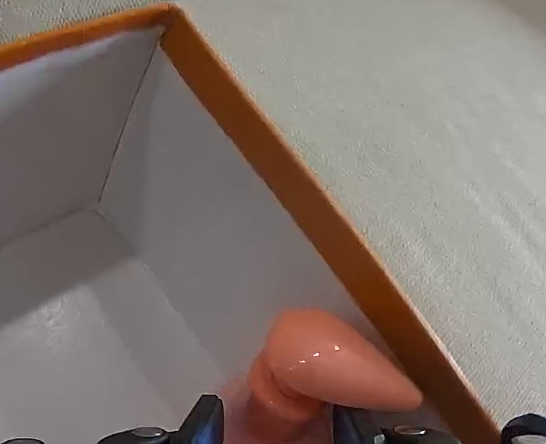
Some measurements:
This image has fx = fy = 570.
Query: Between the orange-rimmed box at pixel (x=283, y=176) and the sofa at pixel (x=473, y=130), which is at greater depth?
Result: the sofa
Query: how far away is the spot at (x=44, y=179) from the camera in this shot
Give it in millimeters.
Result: about 193mm
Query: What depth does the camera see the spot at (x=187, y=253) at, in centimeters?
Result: about 20.9cm
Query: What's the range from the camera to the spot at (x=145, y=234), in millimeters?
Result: about 223mm
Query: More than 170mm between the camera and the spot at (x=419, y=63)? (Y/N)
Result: Y
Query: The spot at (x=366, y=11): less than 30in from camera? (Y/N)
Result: Y
